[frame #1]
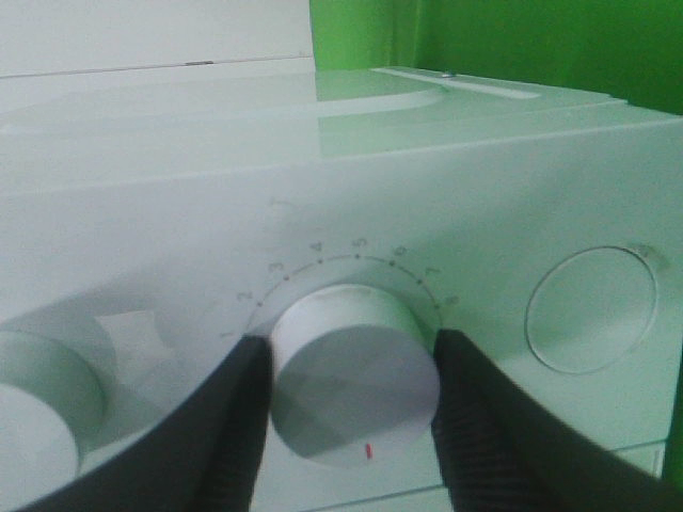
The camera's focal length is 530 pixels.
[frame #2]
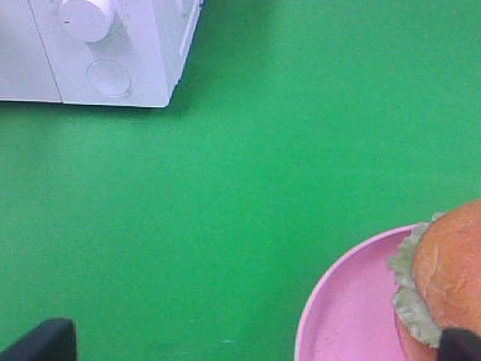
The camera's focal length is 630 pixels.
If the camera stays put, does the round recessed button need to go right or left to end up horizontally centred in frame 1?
left
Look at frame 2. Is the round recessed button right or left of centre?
left
